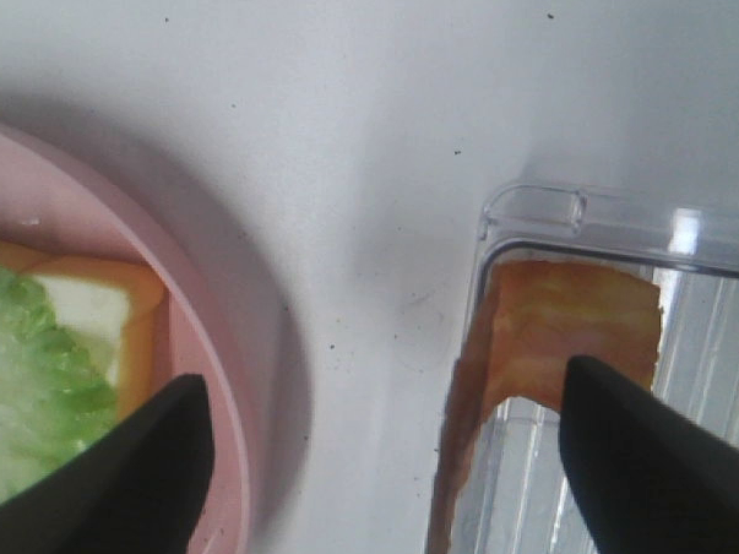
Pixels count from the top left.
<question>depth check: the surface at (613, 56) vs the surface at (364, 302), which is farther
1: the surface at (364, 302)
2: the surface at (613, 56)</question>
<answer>1</answer>
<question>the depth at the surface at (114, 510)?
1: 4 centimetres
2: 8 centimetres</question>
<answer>2</answer>
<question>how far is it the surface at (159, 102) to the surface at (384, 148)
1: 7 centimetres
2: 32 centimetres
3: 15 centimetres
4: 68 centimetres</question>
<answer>1</answer>
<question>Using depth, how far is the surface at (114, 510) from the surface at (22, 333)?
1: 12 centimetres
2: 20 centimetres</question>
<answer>1</answer>
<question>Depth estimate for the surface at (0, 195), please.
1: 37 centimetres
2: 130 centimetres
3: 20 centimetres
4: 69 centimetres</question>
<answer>3</answer>
